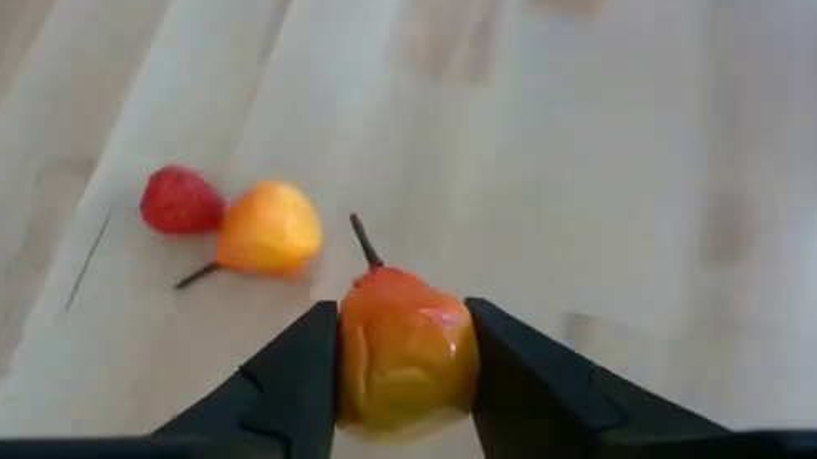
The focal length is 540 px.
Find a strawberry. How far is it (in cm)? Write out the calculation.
Pixel: (181, 207)
Opposite edges: (143, 198), (221, 198)
Size in the image = 221 - 143 = 78 px
Actual size ≈ 2.5 cm
Depth = focal length * actual size / size in the image = 540 * 2.5 / 78 = 17.3 cm
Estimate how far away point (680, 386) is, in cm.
18.6
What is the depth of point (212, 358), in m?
0.177
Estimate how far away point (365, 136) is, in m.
0.206
